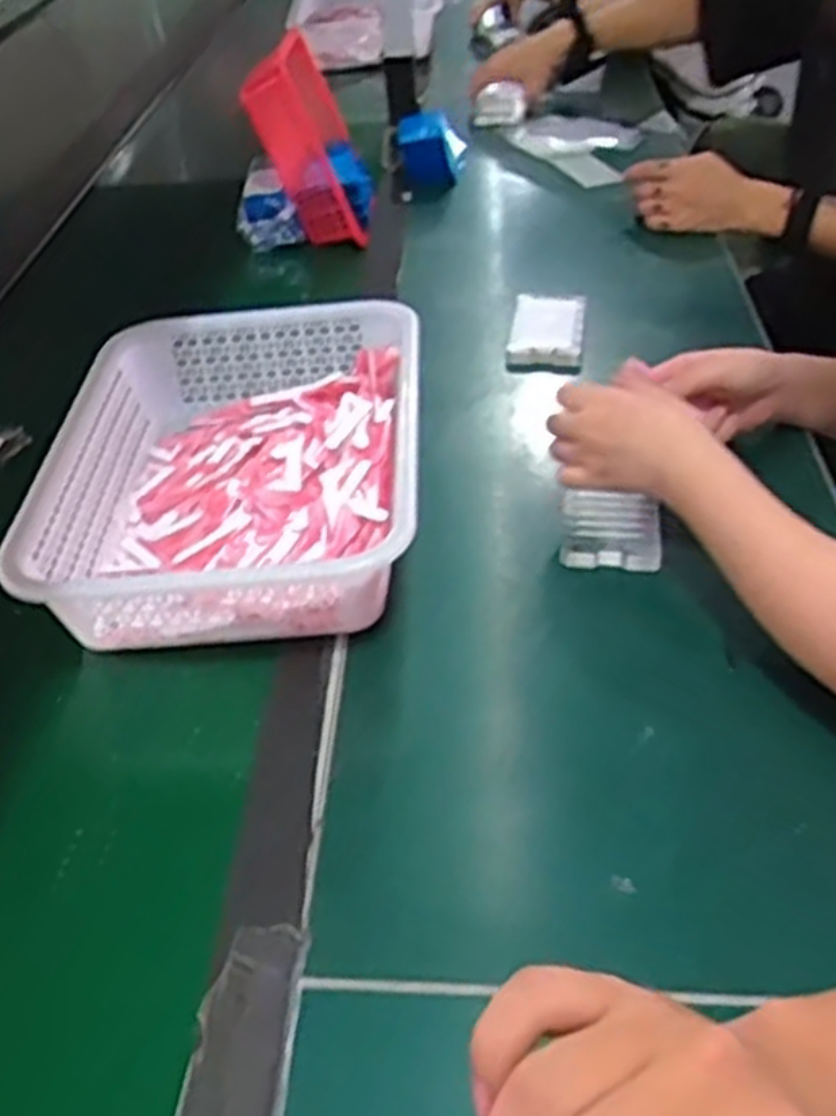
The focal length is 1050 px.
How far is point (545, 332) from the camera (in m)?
1.003
